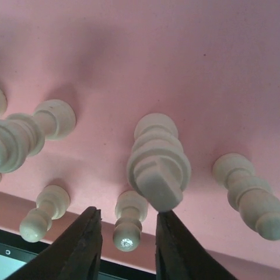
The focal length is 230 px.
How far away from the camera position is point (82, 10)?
0.294ft

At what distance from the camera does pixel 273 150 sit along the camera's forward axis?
101mm

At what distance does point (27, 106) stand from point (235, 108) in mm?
92

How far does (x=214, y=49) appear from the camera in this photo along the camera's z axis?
0.091 metres

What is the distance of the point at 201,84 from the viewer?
0.095 meters

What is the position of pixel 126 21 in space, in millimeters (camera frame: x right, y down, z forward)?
(-5, -47, 90)

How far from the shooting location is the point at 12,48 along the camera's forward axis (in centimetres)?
9.5

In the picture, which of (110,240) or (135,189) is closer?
(135,189)

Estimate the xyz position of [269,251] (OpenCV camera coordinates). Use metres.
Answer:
(0.065, 0.056, 0.116)

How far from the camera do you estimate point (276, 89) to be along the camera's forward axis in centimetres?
9.4

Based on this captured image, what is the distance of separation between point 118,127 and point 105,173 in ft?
0.077

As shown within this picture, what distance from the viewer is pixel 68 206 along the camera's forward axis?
116 millimetres

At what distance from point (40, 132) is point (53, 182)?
4.8cm

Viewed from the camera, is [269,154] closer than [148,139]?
No

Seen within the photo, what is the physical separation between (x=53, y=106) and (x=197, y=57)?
62mm

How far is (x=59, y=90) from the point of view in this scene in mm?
100

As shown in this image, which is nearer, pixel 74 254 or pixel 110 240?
pixel 74 254
